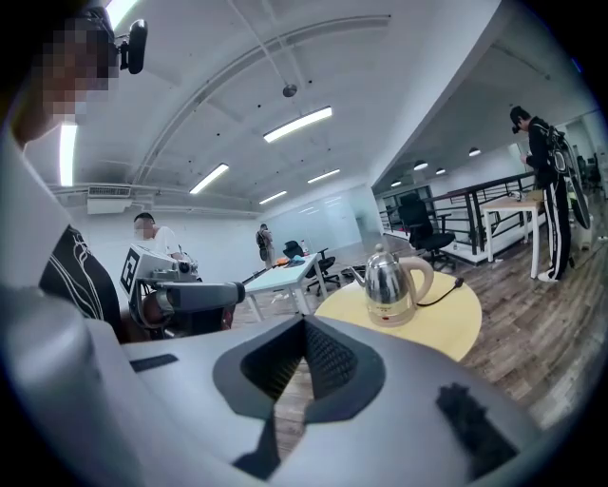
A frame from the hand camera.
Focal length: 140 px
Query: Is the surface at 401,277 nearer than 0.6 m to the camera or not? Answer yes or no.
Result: yes
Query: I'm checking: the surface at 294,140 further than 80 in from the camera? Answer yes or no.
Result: yes
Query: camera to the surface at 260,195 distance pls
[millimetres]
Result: roughly 5544 mm
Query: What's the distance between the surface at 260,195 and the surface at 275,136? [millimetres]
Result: roughly 3669 mm
